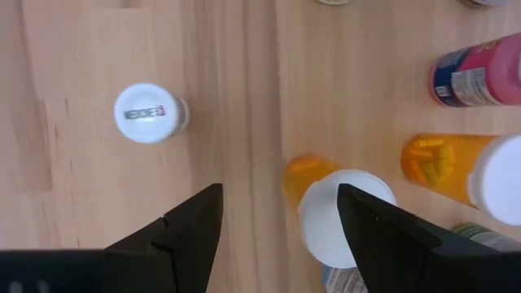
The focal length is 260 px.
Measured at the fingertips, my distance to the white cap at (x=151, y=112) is 0.09 m.
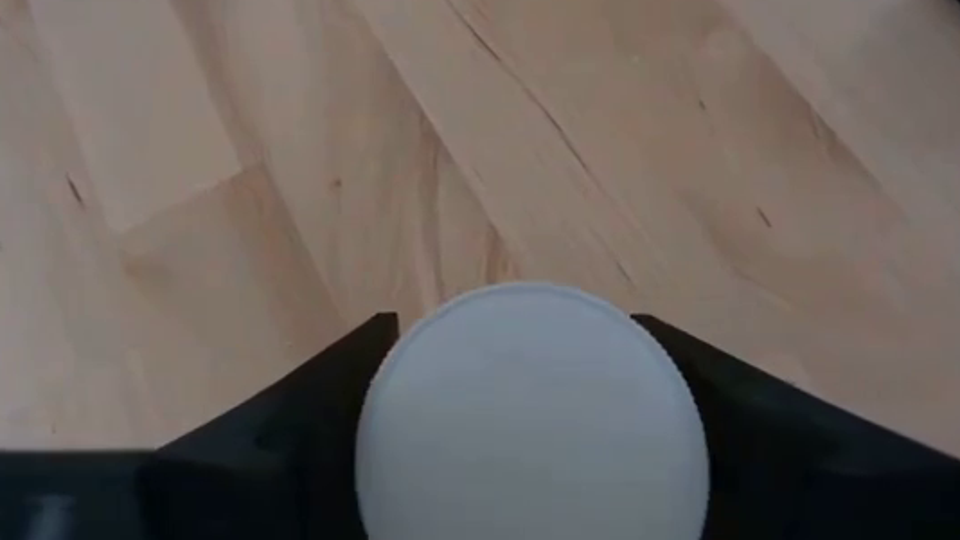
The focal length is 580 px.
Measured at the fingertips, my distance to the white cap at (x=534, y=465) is 0.04 m.
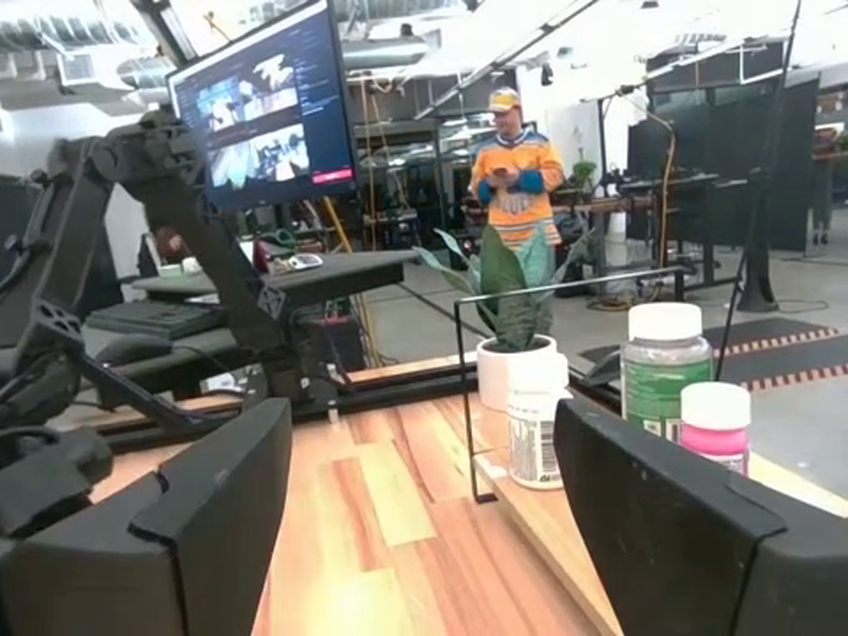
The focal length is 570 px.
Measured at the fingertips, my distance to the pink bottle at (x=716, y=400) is 0.31 m.
